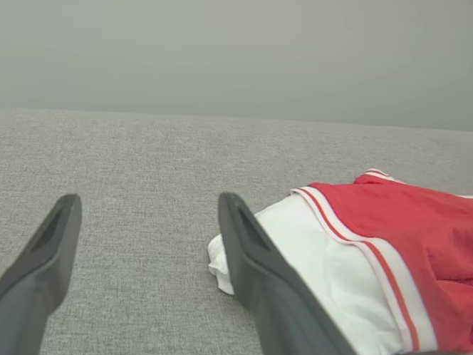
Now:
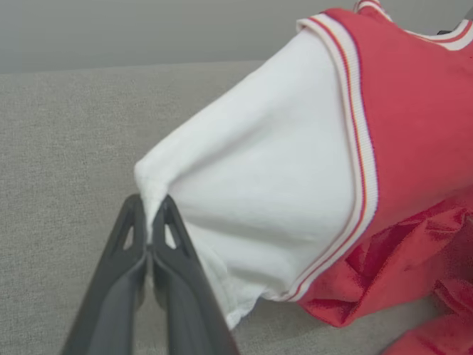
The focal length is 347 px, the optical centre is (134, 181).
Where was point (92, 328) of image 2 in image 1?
on the gripper
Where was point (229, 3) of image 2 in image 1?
[312, 82]
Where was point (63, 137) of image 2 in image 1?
[140, 148]
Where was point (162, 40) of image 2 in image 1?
[241, 115]
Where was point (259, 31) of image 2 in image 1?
[344, 113]
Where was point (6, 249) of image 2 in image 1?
hidden
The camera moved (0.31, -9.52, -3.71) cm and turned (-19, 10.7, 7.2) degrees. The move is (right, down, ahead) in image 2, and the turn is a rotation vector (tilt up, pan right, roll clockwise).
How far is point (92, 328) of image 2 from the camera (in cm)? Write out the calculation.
Same point in image 1: it moves with the camera, so can't triangulate
Depth ~ 6.3 cm
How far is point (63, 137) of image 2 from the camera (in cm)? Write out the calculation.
Same point in image 1: (140, 148)
Lens distortion: small
Corrected for the turn = (140, 148) rotated by (19, -10.7, -7.2) degrees = (59, 26)
Shift in y = 26 - 137 = -111 px
Pixels from centre = 26 - 181 = -155 px
Depth = (focal length * move down - pixels from centre * move ahead) / shift = (347 * (-9.52) - (-155) * (-3.71)) / (-111) = (-3303.44 - 575.05) / (-111) = -3878.49 / (-111) = 34.9 cm
